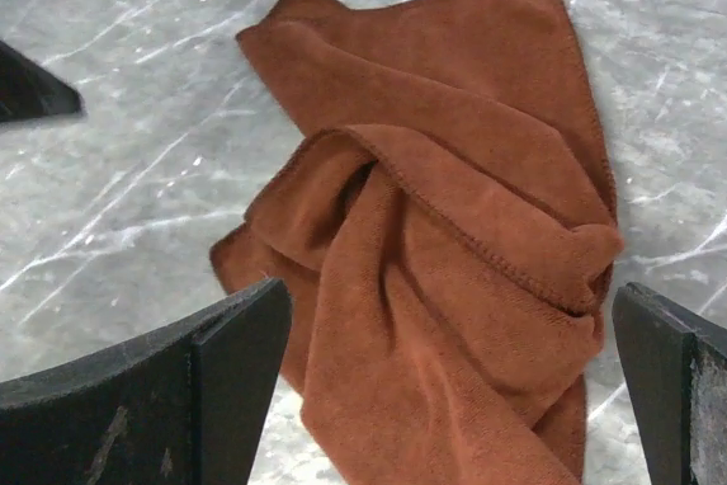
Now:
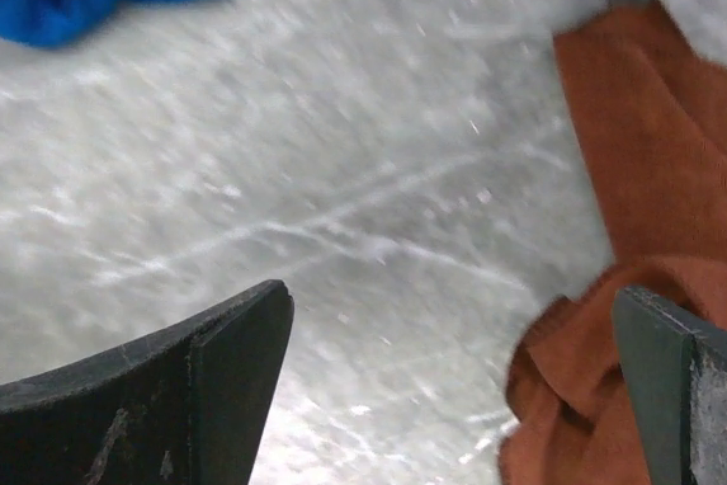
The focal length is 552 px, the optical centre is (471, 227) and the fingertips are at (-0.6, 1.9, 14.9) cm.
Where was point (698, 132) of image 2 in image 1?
[355, 57]
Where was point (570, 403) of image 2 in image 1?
[296, 259]
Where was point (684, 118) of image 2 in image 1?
[342, 52]
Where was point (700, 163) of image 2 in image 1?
[362, 74]
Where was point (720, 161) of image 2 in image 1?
[377, 69]
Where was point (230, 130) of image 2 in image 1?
out of view
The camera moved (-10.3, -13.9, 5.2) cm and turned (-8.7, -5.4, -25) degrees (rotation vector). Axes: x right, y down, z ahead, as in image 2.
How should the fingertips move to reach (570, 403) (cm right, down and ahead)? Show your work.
Match in image 1: (296, 259)
Lens distortion: small
With the camera's turn undone = (296, 259) rotated by (8.7, 5.4, 25) degrees = (369, 113)
Disparity in y = 113 - 403 = -290 px
Pixels from centre = 113 - 227 = -114 px
Depth = (focal length × move down - pixels from centre × move ahead) / disparity = (552 × (-13.9) - (-114) × 5.2) / (-290) = (-7672.8 - (-592.8)) / (-290) = -7080 / (-290) = 24.4 cm
Right of the camera = (x - centre x) × depth / focal length = (570 - 471) × 24.4 / 552 = 4.4 cm
Down from the camera = (y - centre y) × depth / focal length = (403 - 227) × 24.4 / 552 = 7.8 cm
From the fingertips = (right, down, depth) - fingertips = (4.4, 7.8, 24.4) - (-0.6, 1.9, 14.9) = (5.0, 5.9, 9.5) cm
Would the fingertips close on that exact spot? no
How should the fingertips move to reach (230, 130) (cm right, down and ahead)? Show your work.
Match in image 1: out of view, so can't triangulate
Estimated depth ≈ 32.2 cm
Right of the camera = (x - centre x) × depth / focal length = (230 - 471) × 32.2 / 552 = -14.1 cm
Down from the camera = (y - centre y) × depth / focal length = (130 - 227) × 32.2 / 552 = -5.7 cm
From the fingertips = (right, down, depth) - fingertips = (-14.1, -5.7, 32.2) - (-0.6, 1.9, 14.9) = (-13.5, -7.6, 17.3) cm
Would the fingertips close on that exact spot? no
